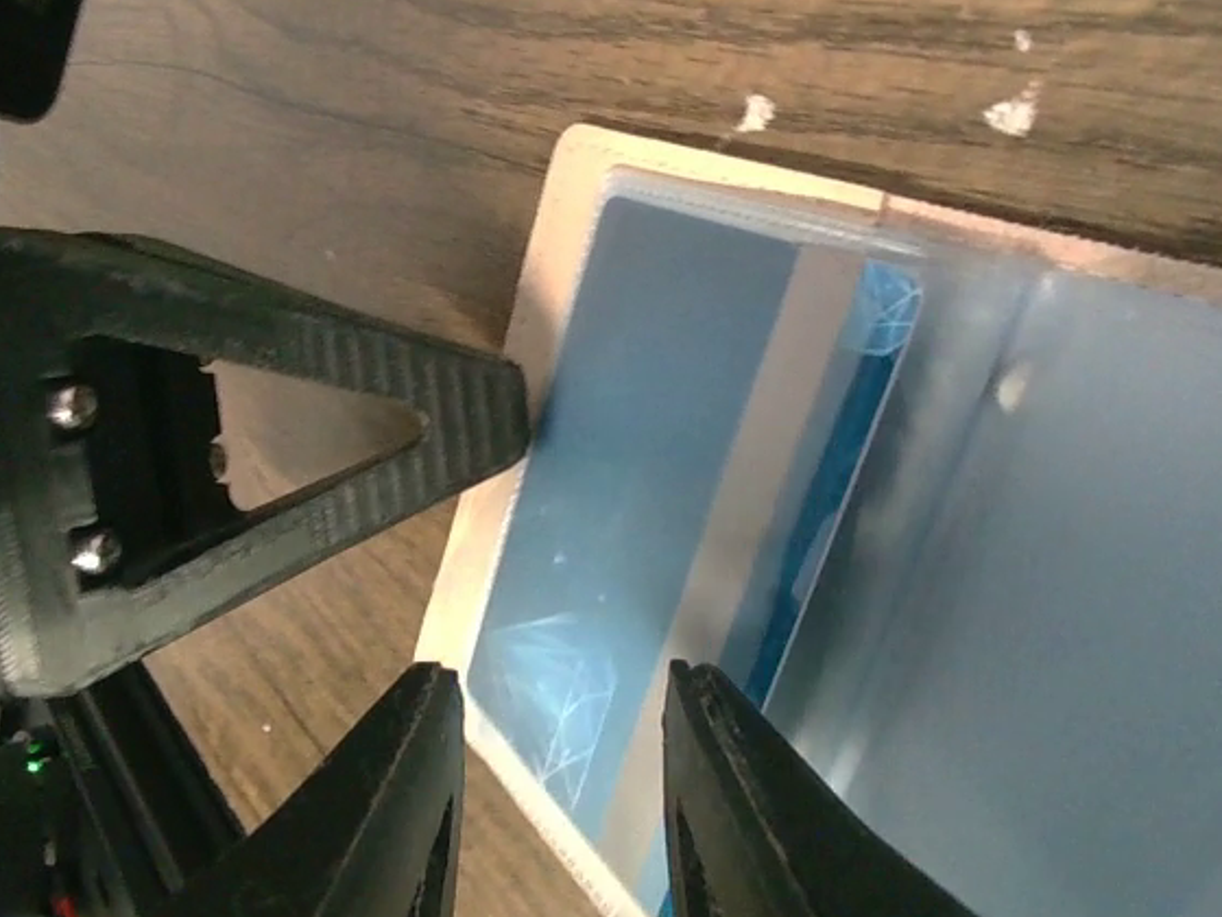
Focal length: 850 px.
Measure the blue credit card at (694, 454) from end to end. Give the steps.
True size ≈ 8.8 cm
Opposite edges: (573, 821), (768, 235)
Size in pixels = √((768 − 573)² + (821 − 235)²) = 618 px
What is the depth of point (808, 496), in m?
0.101
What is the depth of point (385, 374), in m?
0.125
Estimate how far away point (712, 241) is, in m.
0.112
